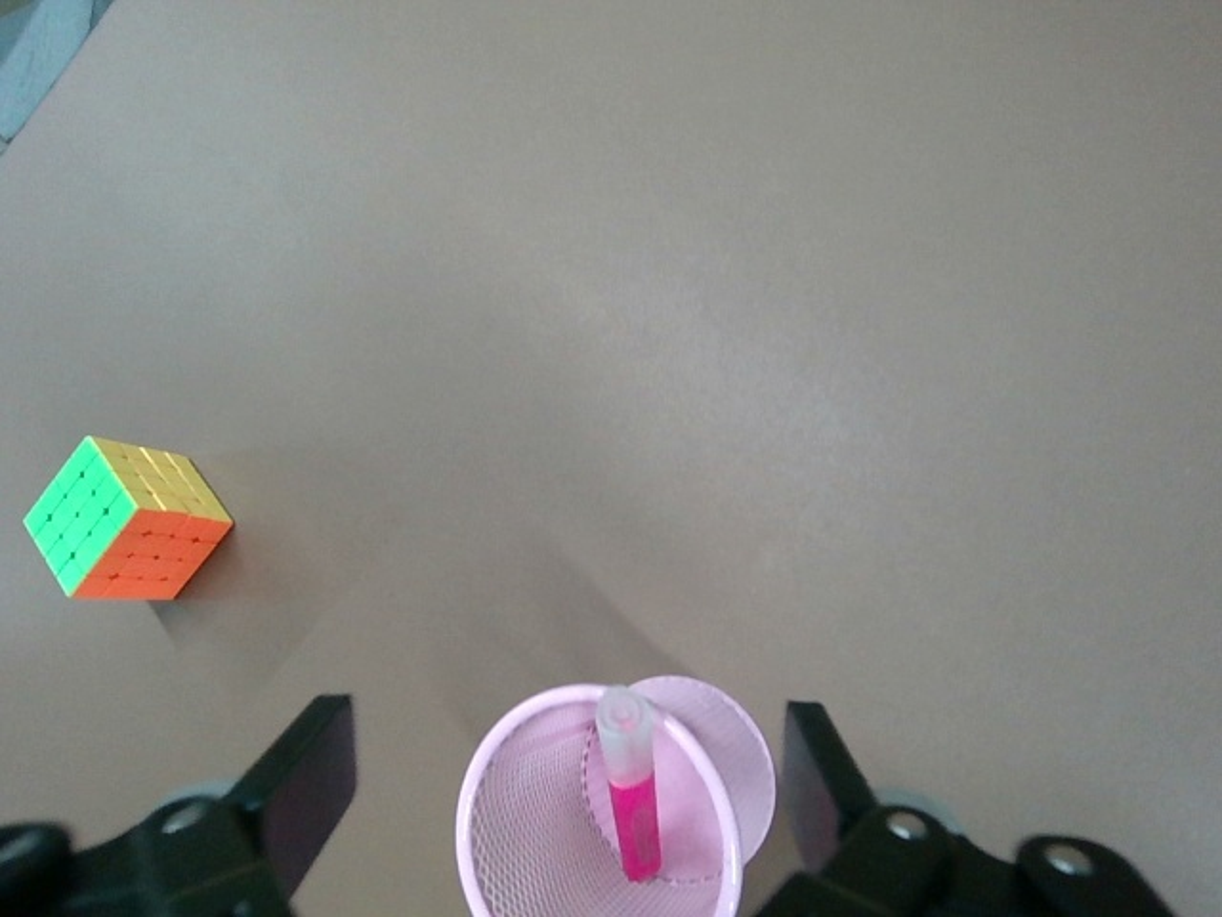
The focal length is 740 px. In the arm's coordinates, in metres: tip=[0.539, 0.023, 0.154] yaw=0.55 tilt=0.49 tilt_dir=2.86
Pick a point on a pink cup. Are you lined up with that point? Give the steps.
Pink cup: at (512, 824)
Where the gripper would land: (646, 727)
Offset right in the picture: about -0.061 m
Offset up in the picture: about -0.036 m
Picture right, in the arm's axes = (cos(yaw), sin(yaw)) = (cos(0.55), sin(0.55)) = (0.853, 0.523)
Picture up, in the arm's axes = (-sin(yaw), cos(yaw)) = (-0.523, 0.853)
Move = offset right * picture right + offset up * picture up = -0.061 * (0.853, 0.523) + (-0.036) * (-0.523, 0.853) = (-0.033, -0.063) m
Target = tip + move = (0.539, 0.023) + (-0.033, -0.063) = (0.506, -0.040) m
Distance to move = sqrt((-0.033)^2 + (-0.063)^2) = 0.071 m
Lined up (within 0.02 m)? 0.071 >= 0.02, so no
